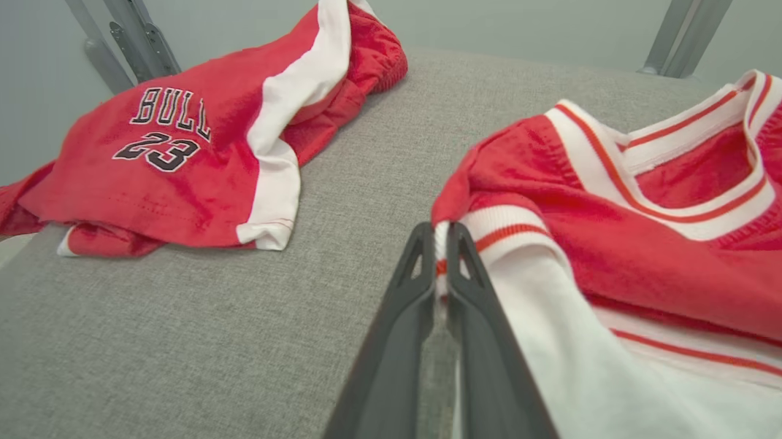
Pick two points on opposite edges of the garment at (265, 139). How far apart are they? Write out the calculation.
Physical size ≈ 23.9 cm
Edge pixels: (65, 236), (405, 73)
Size in pixels = √((405 - 65)² + (236 - 73)²) = 377 px
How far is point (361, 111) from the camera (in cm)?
26.4
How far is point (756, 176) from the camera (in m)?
0.164
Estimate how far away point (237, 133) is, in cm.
21.3
